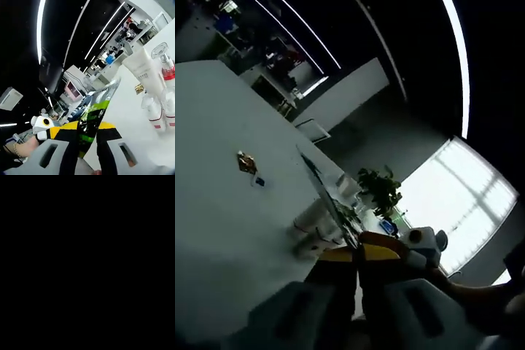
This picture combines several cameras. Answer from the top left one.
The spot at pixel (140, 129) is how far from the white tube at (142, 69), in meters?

0.182 m

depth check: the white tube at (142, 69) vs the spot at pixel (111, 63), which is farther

The spot at pixel (111, 63)

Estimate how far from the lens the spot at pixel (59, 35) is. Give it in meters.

2.205 m

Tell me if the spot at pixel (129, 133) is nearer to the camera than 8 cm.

No

